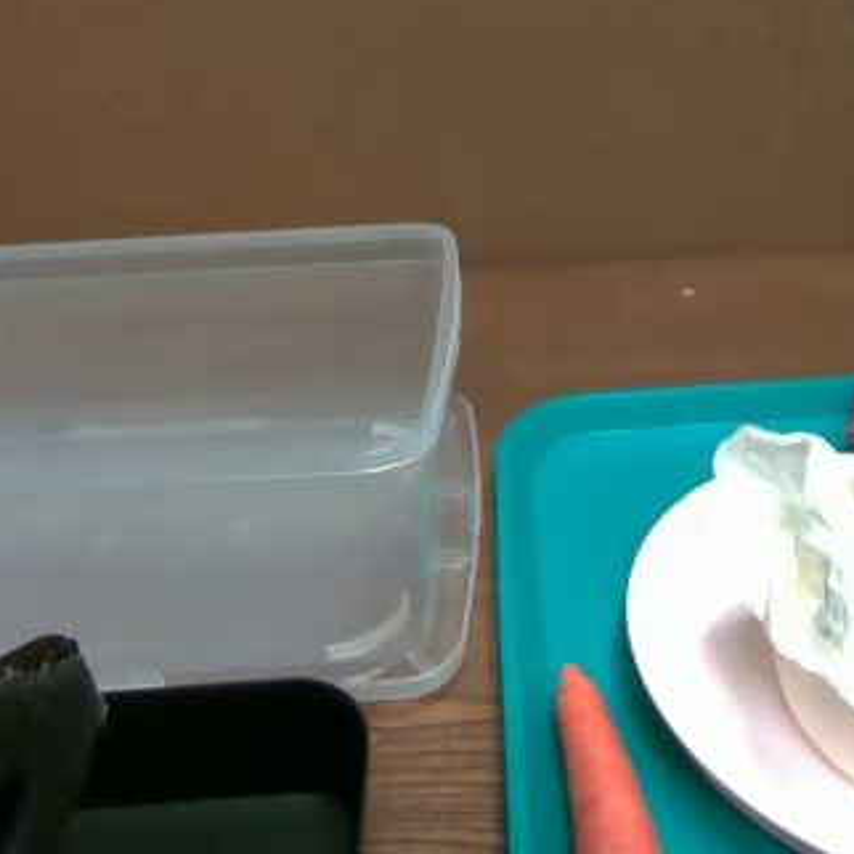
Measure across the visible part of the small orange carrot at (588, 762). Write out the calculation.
Real size ≈ 1.8 cm
Edges: (564, 766), (627, 757)
Size in the image = √((627 − 564)² + (766 − 757)²) = 64 px
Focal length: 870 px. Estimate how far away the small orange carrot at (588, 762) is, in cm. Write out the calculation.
Depth = focal length × real size / size in the image = 870 × 1.8 / 64 = 24.5 cm
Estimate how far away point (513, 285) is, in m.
0.584
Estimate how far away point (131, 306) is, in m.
0.407
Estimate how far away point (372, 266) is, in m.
0.397
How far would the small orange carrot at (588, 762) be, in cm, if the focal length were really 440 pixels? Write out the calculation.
Depth = focal length × real size / size in the image = 440 × 1.8 / 64 = 12.4 cm
